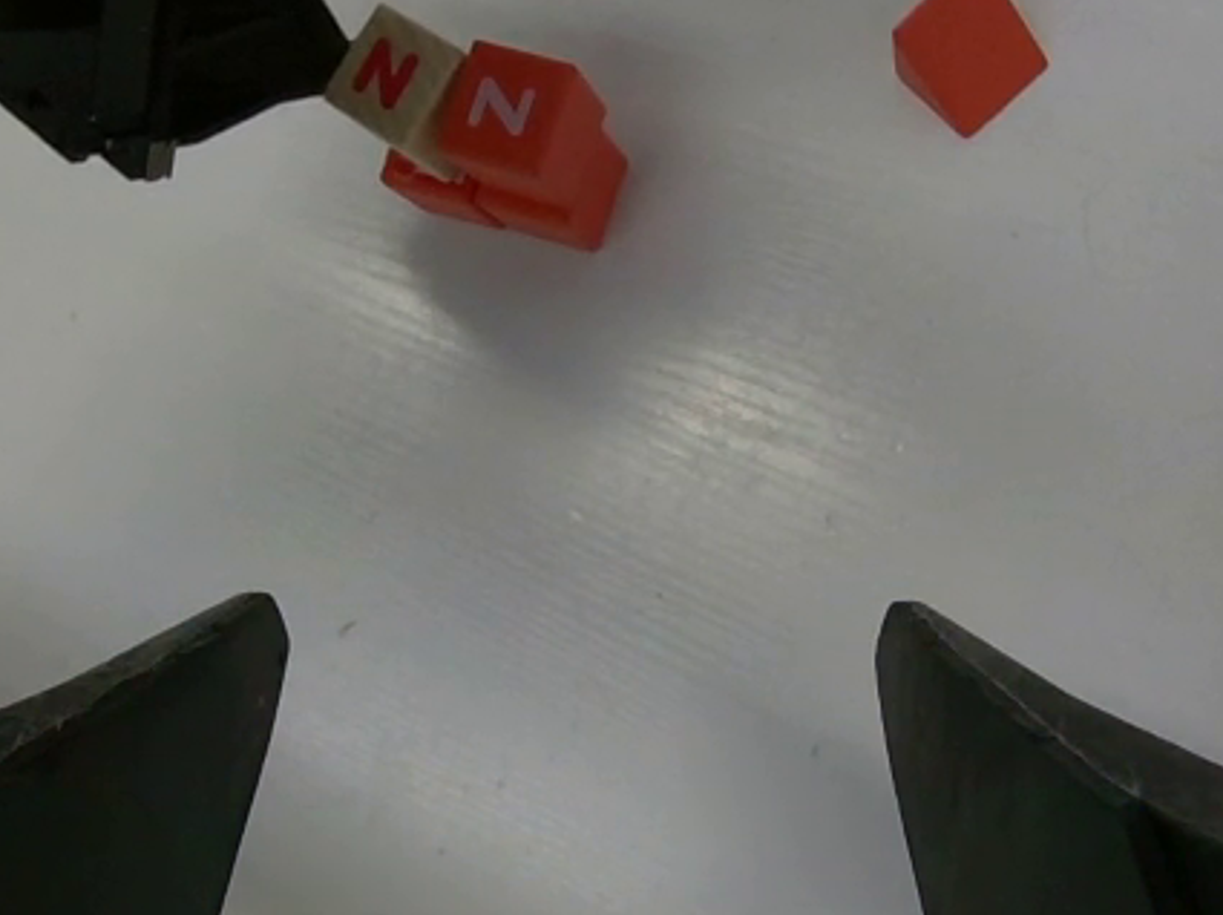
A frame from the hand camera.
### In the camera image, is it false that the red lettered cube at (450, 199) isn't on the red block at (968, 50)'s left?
yes

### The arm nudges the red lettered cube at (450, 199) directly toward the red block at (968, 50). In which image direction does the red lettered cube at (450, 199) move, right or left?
right

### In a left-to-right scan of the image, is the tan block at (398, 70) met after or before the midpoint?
before

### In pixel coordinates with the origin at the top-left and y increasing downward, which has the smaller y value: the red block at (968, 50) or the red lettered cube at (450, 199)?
the red block

